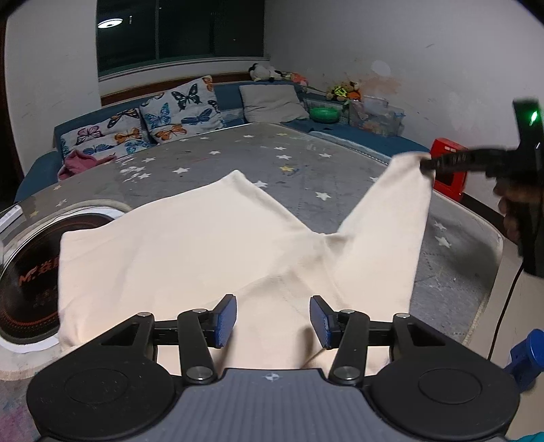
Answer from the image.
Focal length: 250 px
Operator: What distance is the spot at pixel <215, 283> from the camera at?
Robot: roughly 214 mm
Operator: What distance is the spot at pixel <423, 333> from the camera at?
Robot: roughly 75 mm
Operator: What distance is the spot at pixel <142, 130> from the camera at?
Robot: roughly 1566 mm
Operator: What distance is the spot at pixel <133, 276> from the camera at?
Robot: roughly 217 mm
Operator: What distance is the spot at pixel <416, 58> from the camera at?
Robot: roughly 1403 mm
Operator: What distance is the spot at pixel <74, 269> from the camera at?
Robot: roughly 216 mm
